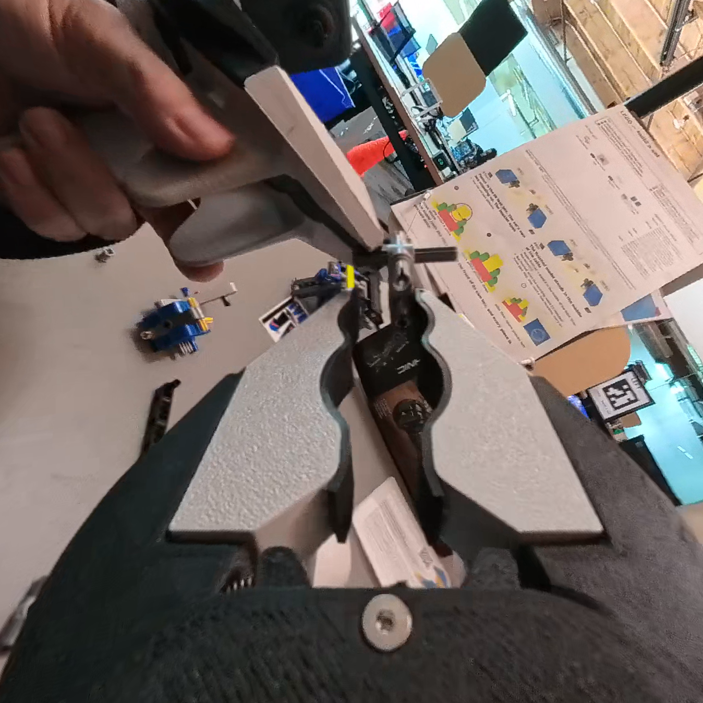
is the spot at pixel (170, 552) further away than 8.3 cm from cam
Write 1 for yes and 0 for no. 0
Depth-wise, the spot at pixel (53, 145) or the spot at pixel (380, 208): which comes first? spot at pixel (53, 145)
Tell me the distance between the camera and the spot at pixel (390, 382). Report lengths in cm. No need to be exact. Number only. 48
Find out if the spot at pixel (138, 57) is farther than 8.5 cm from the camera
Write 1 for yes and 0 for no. 1
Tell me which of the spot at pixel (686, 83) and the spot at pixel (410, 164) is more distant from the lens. spot at pixel (410, 164)
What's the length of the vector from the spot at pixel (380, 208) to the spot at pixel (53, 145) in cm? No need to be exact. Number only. 386
